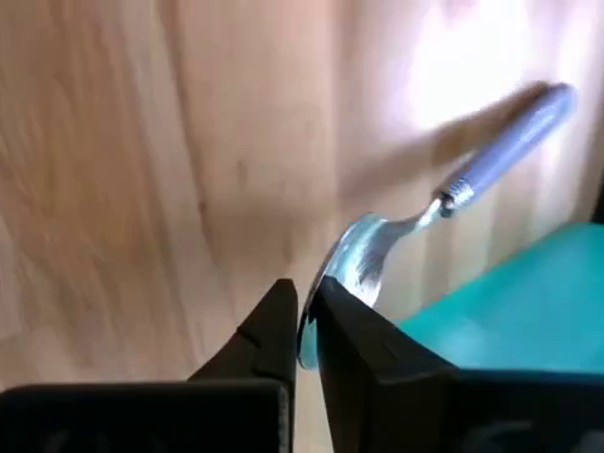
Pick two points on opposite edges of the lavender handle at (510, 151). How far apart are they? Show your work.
Real span ≈ 1.3 cm
Opposite edges: (498, 137), (519, 161)
Span in the image = √((519 - 498)² + (161 - 137)²) = 32 px
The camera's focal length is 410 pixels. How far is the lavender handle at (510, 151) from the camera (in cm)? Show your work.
Depth = focal length · real span / span in the image = 410 · 1.3 / 32 = 16.7 cm
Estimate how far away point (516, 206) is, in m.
0.19
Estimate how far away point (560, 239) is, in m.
0.21
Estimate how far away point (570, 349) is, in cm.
15.0
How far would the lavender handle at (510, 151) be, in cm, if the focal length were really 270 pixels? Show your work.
Depth = focal length · real span / span in the image = 270 · 1.3 / 32 = 11.0 cm
